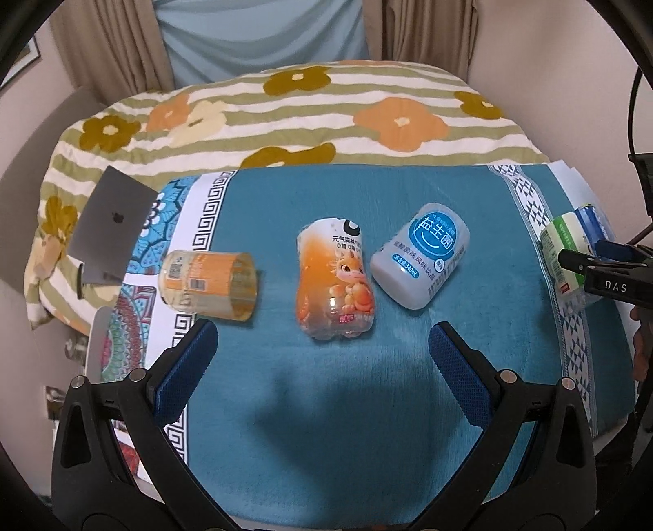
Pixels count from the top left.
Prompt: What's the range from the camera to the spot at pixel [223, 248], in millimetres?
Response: Approx. 261 mm.

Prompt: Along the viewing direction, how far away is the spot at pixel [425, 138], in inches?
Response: Approx. 23.9 in.

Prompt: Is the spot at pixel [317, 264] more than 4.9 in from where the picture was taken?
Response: Yes.

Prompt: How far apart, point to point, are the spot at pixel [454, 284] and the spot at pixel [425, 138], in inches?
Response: Approx. 21.2 in.

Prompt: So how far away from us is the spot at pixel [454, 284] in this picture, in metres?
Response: Approx. 0.219 m.

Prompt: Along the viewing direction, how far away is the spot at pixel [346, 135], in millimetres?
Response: Approx. 625 mm.

